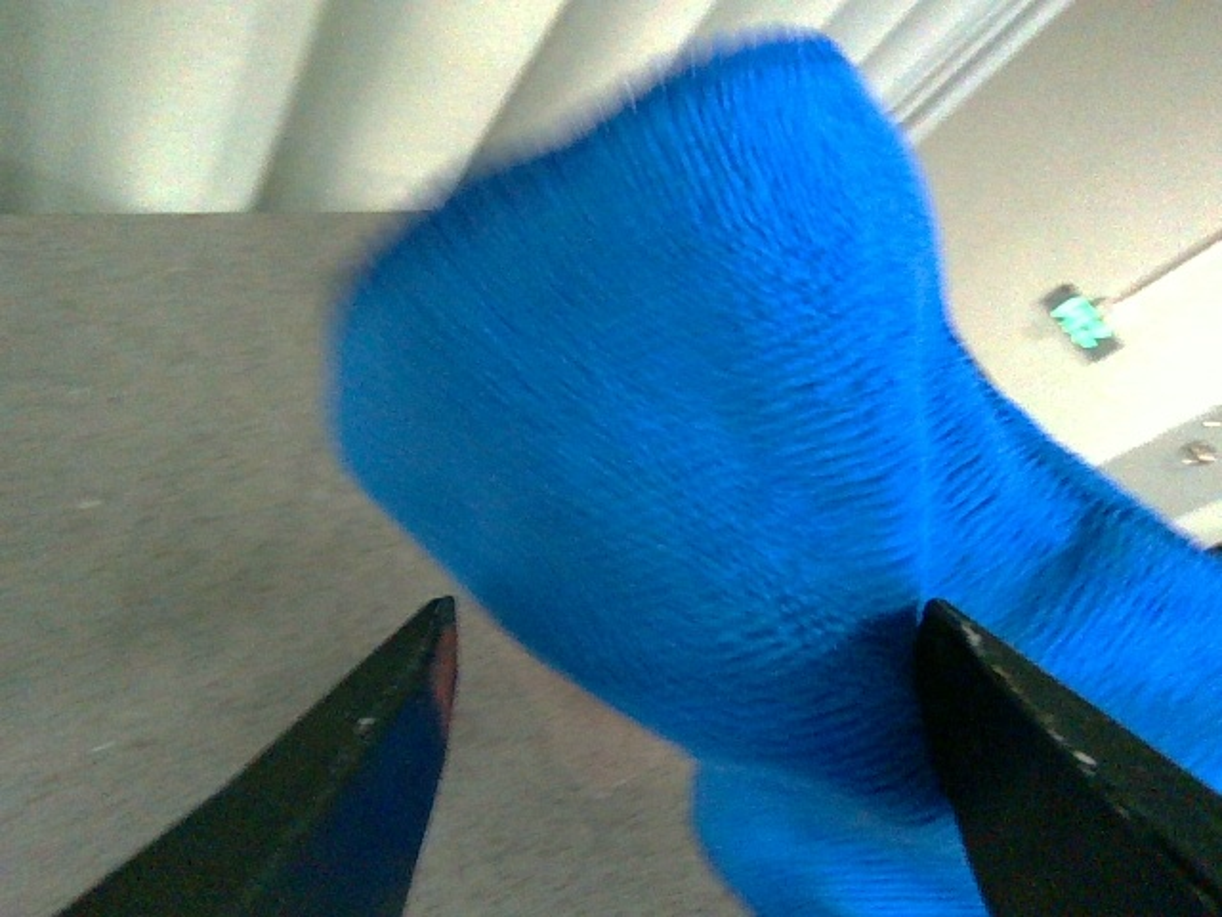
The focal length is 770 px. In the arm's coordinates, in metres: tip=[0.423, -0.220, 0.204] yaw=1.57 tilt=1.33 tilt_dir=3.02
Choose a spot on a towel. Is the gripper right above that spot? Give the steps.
Towel: pixel (726, 440)
Going straight down, the gripper lands at: (677, 630)
Gap right in the picture ≈ -0.007 m (measured in the arm's xy plane; from this camera angle, the point appears right of the landing spot)
Gap up in the picture ≈ 0.011 m
Picture right, in the arm's axes = (cos(yaw), sin(yaw)) = (cos(1.57), sin(1.57)) = (0.001, 1.000)
Picture up, in the arm's axes = (-sin(yaw), cos(yaw)) = (-1.000, 0.001)
Move = gap right × picture right + gap up × picture up = -0.007 × (0.001, 1.000) + 0.011 × (-1.000, 0.001) = (-0.011, -0.007) m
Goal = tip + move = (0.423, -0.220) + (-0.011, -0.007) = (0.412, -0.227) m
Distance to move = √((-0.011)² + (-0.007)²) = 0.013 m
Lined up (within 0.02 m)? 0.013 < 0.02, so yes
